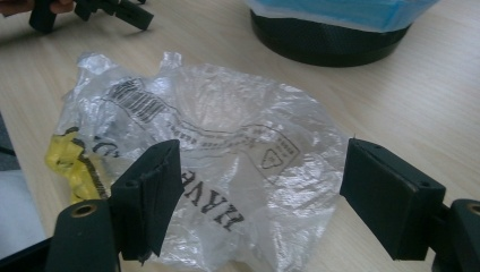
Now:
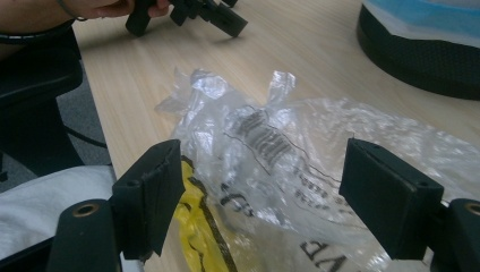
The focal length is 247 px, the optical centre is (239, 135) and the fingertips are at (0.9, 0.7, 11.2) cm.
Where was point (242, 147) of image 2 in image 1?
[115, 107]
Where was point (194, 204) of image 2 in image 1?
[76, 160]
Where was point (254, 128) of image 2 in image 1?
[128, 93]
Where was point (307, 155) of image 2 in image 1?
[179, 113]
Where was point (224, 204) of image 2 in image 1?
[95, 151]
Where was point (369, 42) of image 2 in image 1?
[257, 27]
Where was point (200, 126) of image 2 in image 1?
[87, 98]
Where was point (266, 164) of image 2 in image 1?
[139, 121]
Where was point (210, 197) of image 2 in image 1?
[90, 152]
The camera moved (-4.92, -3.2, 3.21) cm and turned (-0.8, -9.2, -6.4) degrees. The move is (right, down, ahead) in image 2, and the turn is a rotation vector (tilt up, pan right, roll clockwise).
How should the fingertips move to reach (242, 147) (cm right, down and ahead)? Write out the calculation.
Match in image 1: (115, 107)
Lens distortion: small
Without the rotation = (115, 107) rotated by (0.8, 9.2, 6.4) degrees = (165, 95)
Parallax in x = 165 − 242 = -77 px
Pixels from centre = 165 − 239 = -74 px
Depth = (focal length × move right − pixels from centre × move ahead) / parallax = (247 × (-4.92) − (-74) × 3.21) / (-77) = (-1215.24 − (-237.54)) / (-77) = -977.7 / (-77) = 12.7 cm
Right of the camera = (x − centre x) × depth / focal length = (242 − 239) × 12.7 / 247 = 0.2 cm
Down from the camera = (y − centre y) × depth / focal length = (147 − 135) × 12.7 / 247 = 0.6 cm
Offset = (right, down, depth) − fingertips = (0.2, 0.6, 12.7) − (0.9, 0.7, 11.2) = (-0.7, -0.1, 1.5) cm
Is that point where the fingertips would close? maybe
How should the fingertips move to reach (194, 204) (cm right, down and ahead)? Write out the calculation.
Match in image 1: (76, 160)
Lens distortion: small
Without the rotation = (76, 160) rotated by (0.8, 9.2, 6.4) degrees = (127, 140)
Parallax in x = 127 − 194 = -67 px
Pixels from centre = 127 − 239 = -112 px
Depth = (focal length × move right − pixels from centre × move ahead) / parallax = (247 × (-4.92) − (-112) × 3.21) / (-67) = (-1215.24 − (-359.52)) / (-67) = -855.72 / (-67) = 12.8 cm
Right of the camera = (x − centre x) × depth / focal length = (194 − 239) × 12.8 / 247 = -2.3 cm
Down from the camera = (y − centre y) × depth / focal length = (204 − 135) × 12.8 / 247 = 3.6 cm
Offset = (right, down, depth) − fingertips = (-2.3, 3.6, 12.8) − (0.9, 0.7, 11.2) = (-3.2, 2.9, 1.6) cm
Is that point where the fingertips would close? no
